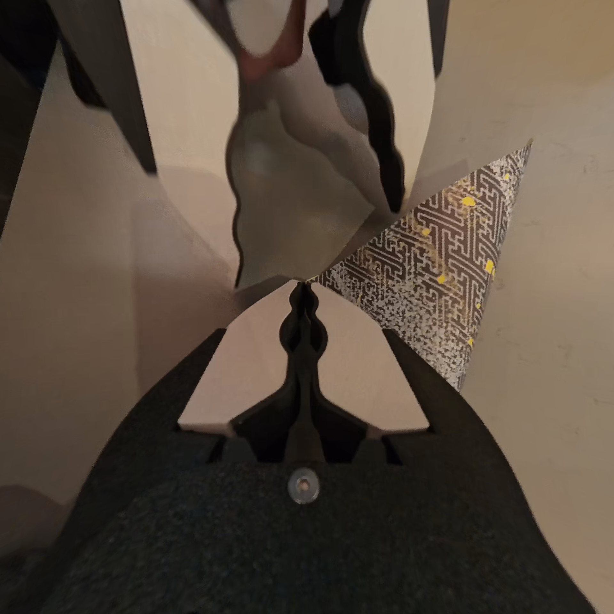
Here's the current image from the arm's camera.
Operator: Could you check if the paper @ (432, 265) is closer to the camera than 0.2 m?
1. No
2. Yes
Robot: 2. Yes
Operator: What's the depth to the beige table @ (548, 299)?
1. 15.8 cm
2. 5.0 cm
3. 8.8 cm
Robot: 1. 15.8 cm
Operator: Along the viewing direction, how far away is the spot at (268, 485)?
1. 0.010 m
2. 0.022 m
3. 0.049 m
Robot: 3. 0.049 m
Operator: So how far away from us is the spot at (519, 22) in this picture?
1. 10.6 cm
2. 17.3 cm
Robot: 2. 17.3 cm
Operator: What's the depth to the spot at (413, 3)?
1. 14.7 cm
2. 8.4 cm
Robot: 2. 8.4 cm
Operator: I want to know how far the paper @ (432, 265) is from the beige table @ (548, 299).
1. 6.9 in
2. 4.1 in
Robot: 2. 4.1 in
